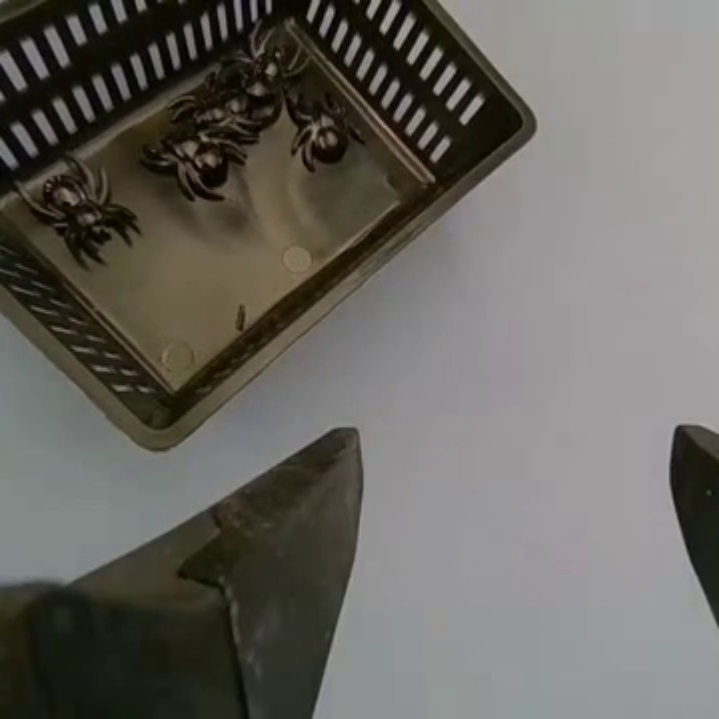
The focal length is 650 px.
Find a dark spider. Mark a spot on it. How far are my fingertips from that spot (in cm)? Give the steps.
Where the fingertips would meet: pixel (519, 470), depth ≈ 10.9 cm
Dark spider: pixel (74, 208), depth ≈ 20.8 cm
Forward = object depth - fingertip depth = 20.8 - 10.9 = 9.9 cm
Right of the fingertips ≈ -13.3 cm
Down from the fingertips ≈ -6.7 cm
Total distance = √(forward² + right² + down²) = √(9.9² + (-13.3)² + (-6.7)²) = 17.9 cm
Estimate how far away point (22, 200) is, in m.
0.204
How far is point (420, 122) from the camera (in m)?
0.240
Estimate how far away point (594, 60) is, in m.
0.298
